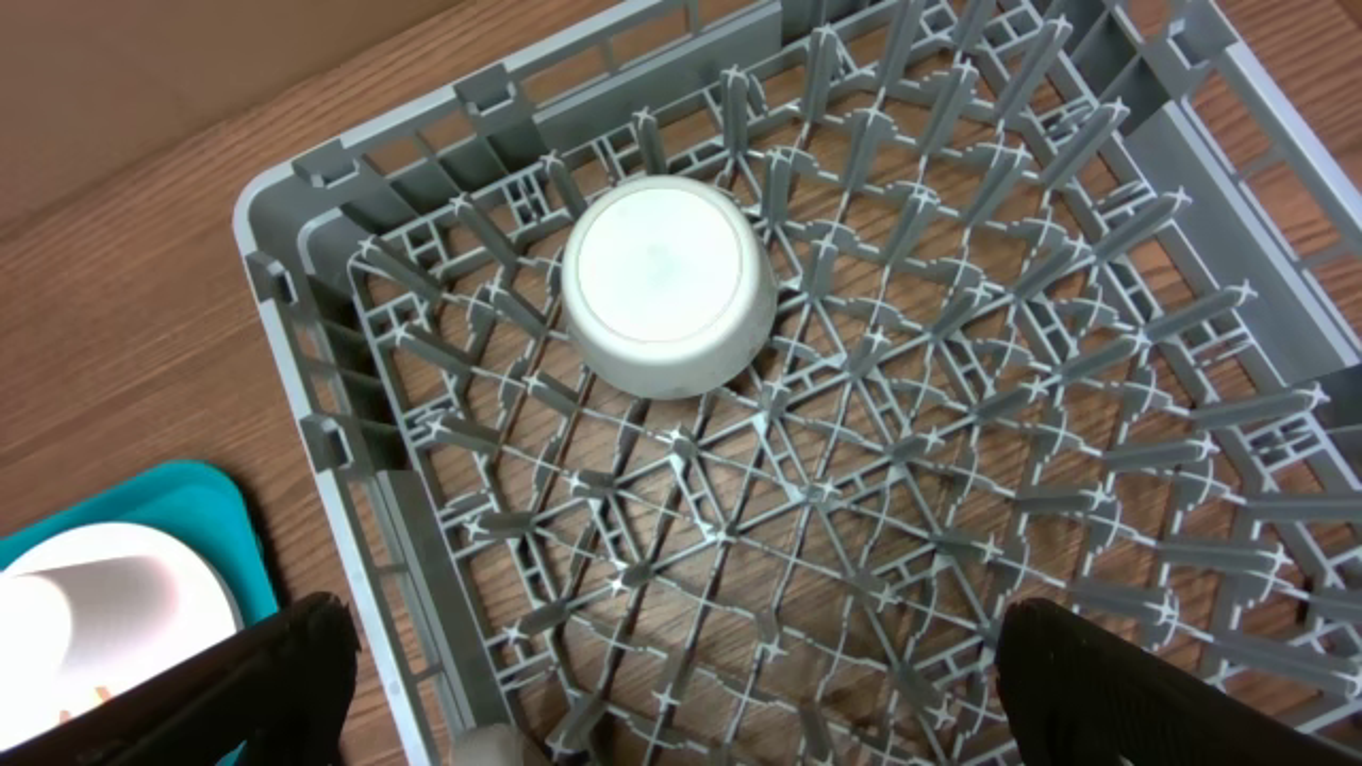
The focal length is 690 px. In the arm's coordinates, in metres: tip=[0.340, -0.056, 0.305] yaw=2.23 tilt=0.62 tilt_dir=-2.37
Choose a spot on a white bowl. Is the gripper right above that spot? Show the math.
White bowl: pixel (669, 284)
Where the gripper would land: (721, 542)
Offset right in the image ≈ -0.022 m
Offset up in the image ≈ 0.125 m
Image right, in the arm's axes = (cos(yaw), sin(yaw)) = (cos(2.23), sin(2.23)) = (-0.612, 0.790)
Image up, in the arm's axes = (-sin(yaw), cos(yaw)) = (-0.790, -0.612)
Move = offset right * image right + offset up * image up = -0.022 * (-0.612, 0.790) + 0.125 * (-0.790, -0.612) = (-0.085, -0.094) m
Target = tip + move = (0.340, -0.056) + (-0.085, -0.094) = (0.255, -0.150) m
Length of the move = sqrt((-0.085)^2 + (-0.094)^2) = 0.127 m
Lined up (within 0.02 m)? 0.127 >= 0.02, so no
